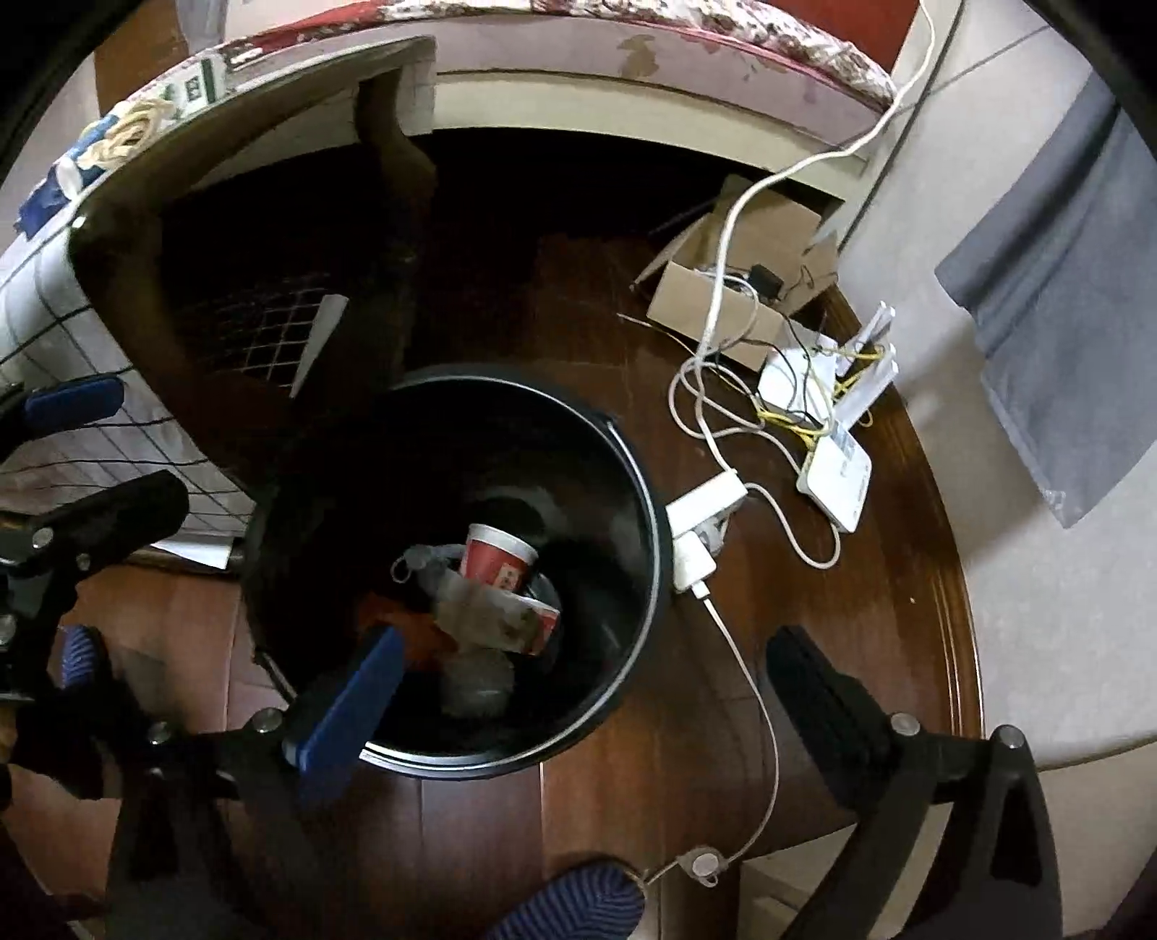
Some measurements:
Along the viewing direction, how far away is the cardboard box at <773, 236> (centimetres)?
67.0 cm
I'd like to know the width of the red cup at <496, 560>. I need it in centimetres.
6.2 cm
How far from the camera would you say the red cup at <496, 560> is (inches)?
16.2 in
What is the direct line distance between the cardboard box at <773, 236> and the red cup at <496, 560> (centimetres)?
74.6 cm
